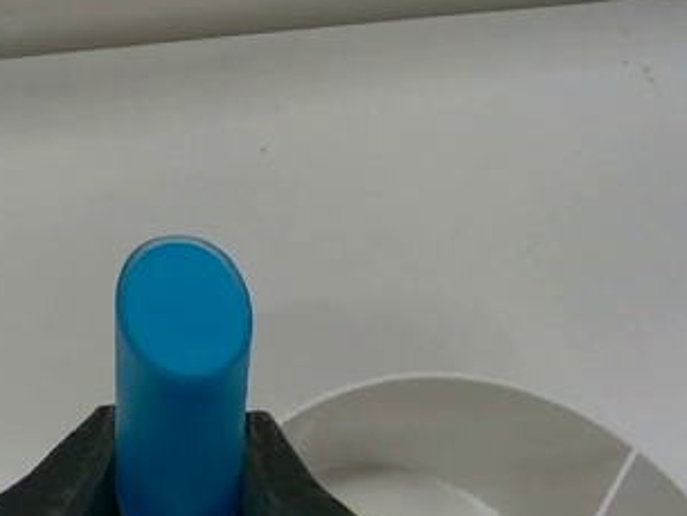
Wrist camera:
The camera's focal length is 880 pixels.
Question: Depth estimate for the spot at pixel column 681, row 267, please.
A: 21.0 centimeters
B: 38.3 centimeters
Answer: B

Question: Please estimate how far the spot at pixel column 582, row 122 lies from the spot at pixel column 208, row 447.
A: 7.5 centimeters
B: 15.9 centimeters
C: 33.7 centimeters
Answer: C

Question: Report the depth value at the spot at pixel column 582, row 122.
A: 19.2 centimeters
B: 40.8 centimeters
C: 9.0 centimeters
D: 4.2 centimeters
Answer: B

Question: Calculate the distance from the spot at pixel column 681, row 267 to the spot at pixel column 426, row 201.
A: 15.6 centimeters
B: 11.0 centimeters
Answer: B

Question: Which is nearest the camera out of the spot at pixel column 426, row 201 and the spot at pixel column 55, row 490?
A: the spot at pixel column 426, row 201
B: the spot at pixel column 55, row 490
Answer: B

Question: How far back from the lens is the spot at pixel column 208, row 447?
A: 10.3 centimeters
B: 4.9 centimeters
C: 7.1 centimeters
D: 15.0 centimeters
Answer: A

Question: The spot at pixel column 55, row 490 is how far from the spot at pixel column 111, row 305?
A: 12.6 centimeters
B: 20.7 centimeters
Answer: B

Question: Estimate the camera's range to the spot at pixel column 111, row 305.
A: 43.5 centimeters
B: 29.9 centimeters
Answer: B

